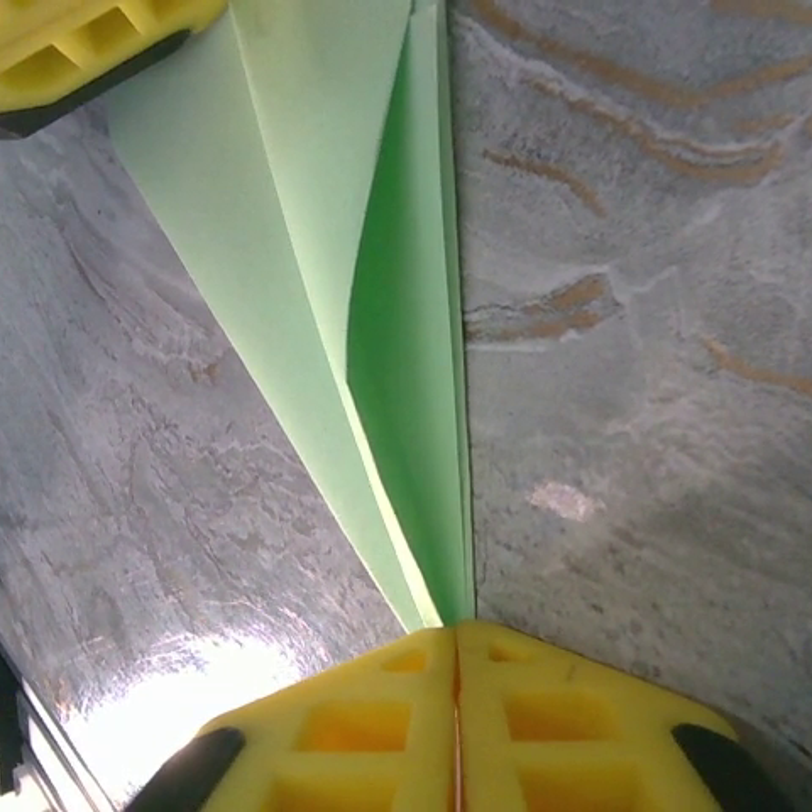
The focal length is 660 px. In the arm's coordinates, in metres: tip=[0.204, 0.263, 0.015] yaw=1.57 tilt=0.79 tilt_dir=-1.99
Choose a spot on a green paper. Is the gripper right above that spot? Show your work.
Green paper: pixel (286, 153)
Where the gripper would land: (472, 649)
Offset right in the picture ≈ -0.033 m
Offset up in the picture ≈ 0.074 m
Picture right, in the arm's axes = (cos(yaw), sin(yaw)) = (cos(1.57), sin(1.57)) = (0.001, 1.000)
Picture up, in the arm's axes = (-sin(yaw), cos(yaw)) = (-1.000, 0.001)
Move = offset right * picture right + offset up * picture up = -0.033 * (0.001, 1.000) + 0.074 * (-1.000, 0.001) = (-0.074, -0.033) m
Target = tip + move = (0.204, 0.263) + (-0.074, -0.033) = (0.130, 0.230) m
Length of the move = sqrt((-0.074)^2 + (-0.033)^2) = 0.081 m
Lined up (within 0.02 m)? 0.081 >= 0.02, so no
